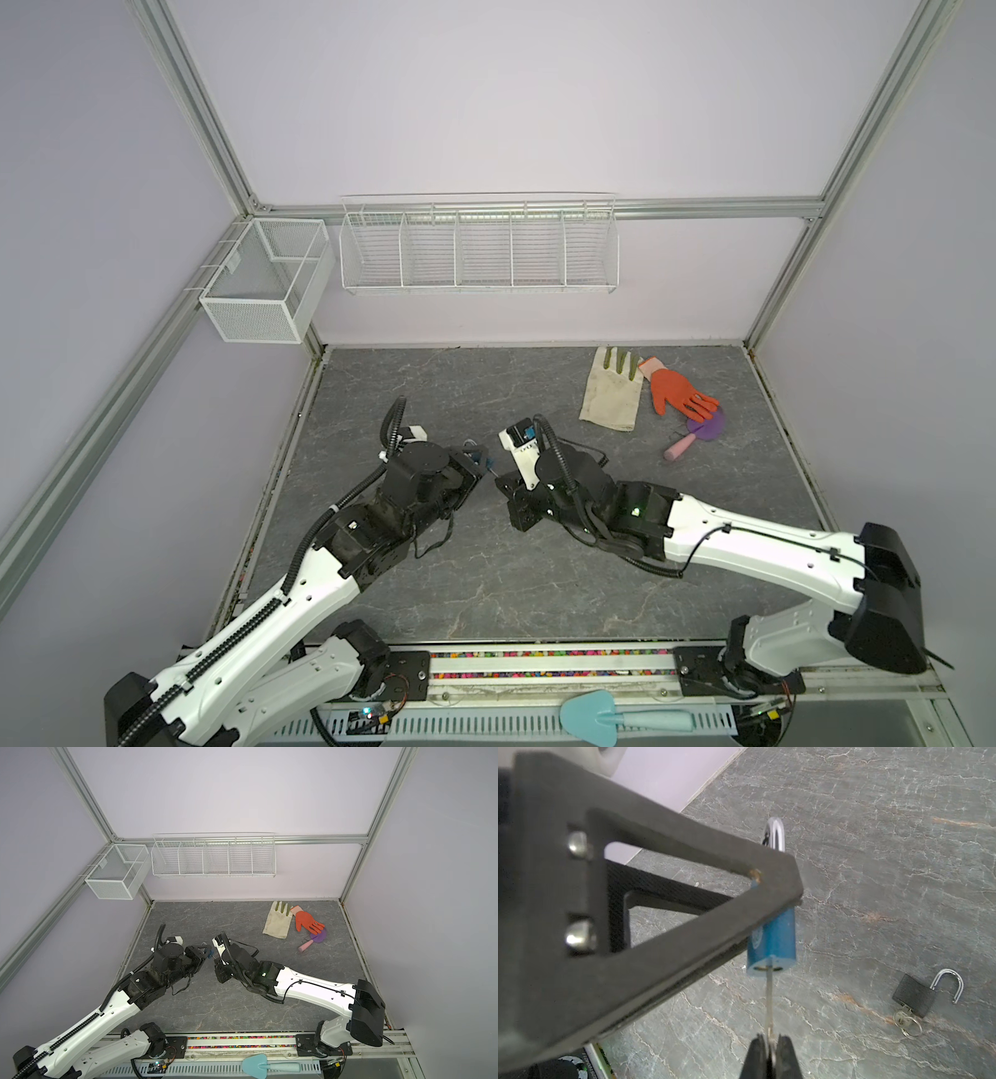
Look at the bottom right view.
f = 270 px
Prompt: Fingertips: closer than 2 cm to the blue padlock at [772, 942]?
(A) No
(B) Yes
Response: A

